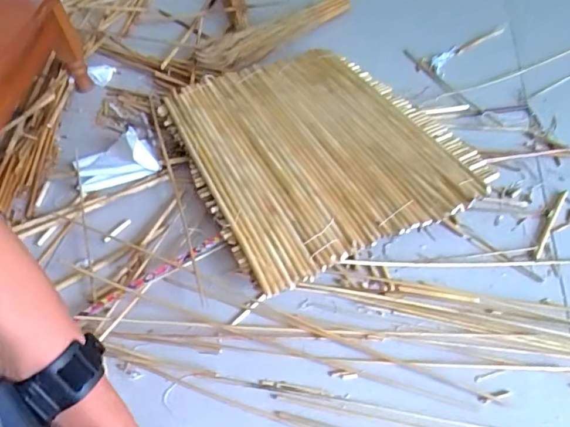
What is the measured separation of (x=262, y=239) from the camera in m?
0.687

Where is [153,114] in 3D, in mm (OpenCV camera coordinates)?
(-257, -195, 903)

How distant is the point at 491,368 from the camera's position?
0.594 m

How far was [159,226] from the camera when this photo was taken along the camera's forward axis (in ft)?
2.443

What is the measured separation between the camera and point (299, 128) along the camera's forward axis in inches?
32.72

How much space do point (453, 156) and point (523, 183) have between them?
0.421 feet

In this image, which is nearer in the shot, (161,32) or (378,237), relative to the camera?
(378,237)

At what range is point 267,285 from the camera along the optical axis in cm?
63.6

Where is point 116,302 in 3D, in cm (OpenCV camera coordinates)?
(-24.2, 12.9, 66.4)

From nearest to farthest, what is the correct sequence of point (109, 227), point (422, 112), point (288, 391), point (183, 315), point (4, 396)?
point (4, 396) < point (288, 391) < point (183, 315) < point (109, 227) < point (422, 112)

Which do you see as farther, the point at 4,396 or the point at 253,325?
the point at 253,325

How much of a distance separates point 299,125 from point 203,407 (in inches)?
19.50

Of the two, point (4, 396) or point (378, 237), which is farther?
point (378, 237)

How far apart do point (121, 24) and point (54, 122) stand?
32.7cm

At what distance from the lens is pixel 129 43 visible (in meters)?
1.017

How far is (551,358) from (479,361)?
9.2 cm

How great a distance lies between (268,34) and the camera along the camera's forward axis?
98.6cm

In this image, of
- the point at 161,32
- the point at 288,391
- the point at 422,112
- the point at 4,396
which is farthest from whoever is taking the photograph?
the point at 161,32

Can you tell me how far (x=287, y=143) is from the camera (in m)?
0.802

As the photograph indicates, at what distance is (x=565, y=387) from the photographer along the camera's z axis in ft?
1.890

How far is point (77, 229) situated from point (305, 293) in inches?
14.85

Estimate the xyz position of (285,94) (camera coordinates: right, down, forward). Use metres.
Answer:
(0.001, -0.228, 0.886)

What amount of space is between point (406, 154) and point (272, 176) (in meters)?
0.239
